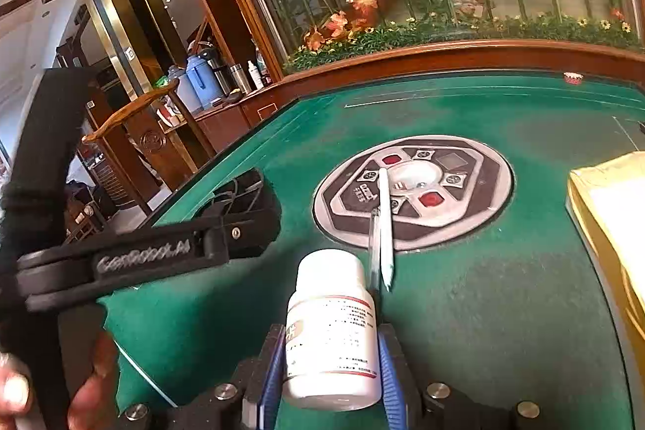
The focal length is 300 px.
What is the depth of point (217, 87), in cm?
151.7
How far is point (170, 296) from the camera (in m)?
0.265
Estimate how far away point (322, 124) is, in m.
0.475
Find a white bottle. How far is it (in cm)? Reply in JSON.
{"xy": [333, 330], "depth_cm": 10.3}
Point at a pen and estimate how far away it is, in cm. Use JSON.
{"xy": [382, 232], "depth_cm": 21.9}
